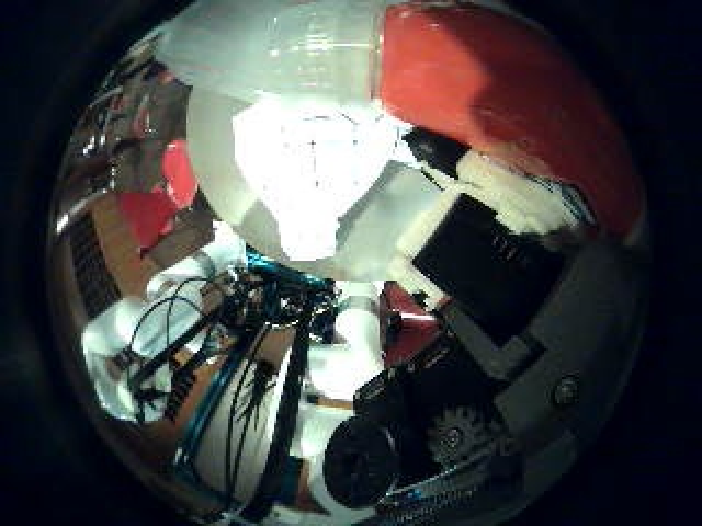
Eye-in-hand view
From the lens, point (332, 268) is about 40.6 centimeters away.
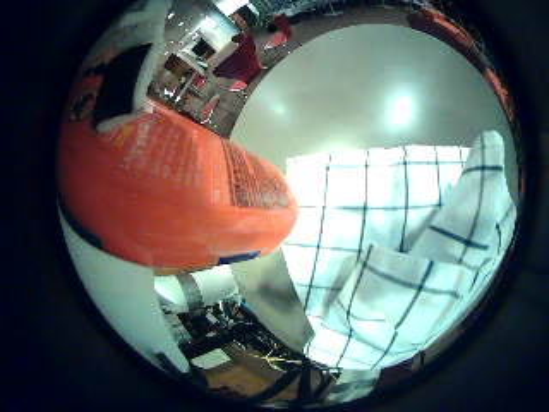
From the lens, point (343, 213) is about 16.1 centimeters away.
